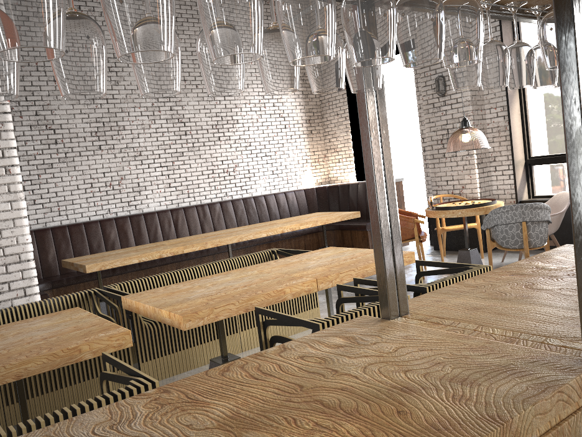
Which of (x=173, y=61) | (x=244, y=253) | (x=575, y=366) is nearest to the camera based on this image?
(x=173, y=61)

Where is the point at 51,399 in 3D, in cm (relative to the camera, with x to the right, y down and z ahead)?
(-167, 126, 383)

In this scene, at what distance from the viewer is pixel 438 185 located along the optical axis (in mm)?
8426

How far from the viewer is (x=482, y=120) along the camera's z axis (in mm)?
7940

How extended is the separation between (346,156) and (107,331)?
7918 mm

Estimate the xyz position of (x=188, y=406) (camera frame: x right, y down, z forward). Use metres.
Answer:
(-0.22, 0.39, 1.16)

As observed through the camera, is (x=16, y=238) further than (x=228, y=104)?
No

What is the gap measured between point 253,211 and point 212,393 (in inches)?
318

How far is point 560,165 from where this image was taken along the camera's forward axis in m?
7.56

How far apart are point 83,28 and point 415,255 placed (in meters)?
7.81

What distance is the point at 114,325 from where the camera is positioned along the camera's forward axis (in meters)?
3.10

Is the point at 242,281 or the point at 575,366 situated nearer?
the point at 575,366

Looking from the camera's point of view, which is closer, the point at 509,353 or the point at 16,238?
the point at 509,353

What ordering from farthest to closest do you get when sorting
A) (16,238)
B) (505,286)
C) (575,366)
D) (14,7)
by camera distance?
(16,238)
(505,286)
(575,366)
(14,7)

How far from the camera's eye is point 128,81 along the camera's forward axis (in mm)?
8485

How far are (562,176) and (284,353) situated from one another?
7238mm

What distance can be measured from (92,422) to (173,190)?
7996mm

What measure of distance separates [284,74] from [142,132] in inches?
309

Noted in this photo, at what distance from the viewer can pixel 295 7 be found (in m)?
0.87

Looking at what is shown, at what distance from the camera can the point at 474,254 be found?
22.6 ft

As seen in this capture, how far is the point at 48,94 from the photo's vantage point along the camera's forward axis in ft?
25.5

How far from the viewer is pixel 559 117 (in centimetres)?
747

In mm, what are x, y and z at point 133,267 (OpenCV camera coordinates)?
(-2149, 673, 7485)
